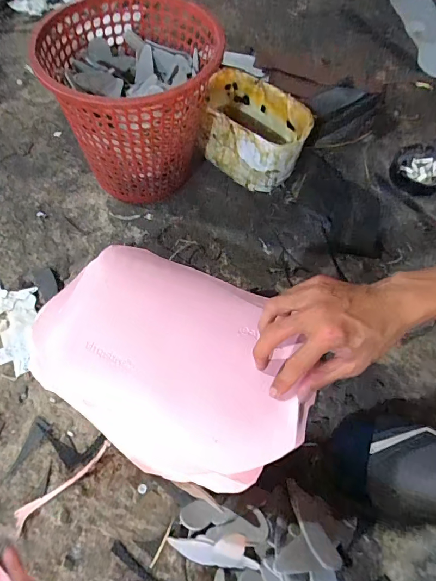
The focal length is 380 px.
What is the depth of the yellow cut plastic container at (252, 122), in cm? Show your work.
Endpoints: (207, 85), (310, 134)
True span ≈ 20.1 cm
Span in the image = √((310 − 207)² + (134 − 85)²) = 114 px
Depth = focal length × true span / span in the image = 380 × 20.1 / 114 = 67.0 cm
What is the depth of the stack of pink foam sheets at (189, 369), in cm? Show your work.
Endpoints: (75, 276), (285, 456)
True span ≈ 31.0 cm
Span in the image = √((285 − 75)² + (456 − 276)²) = 277 px
Depth = focal length × true span / span in the image = 380 × 31.0 / 277 = 42.5 cm
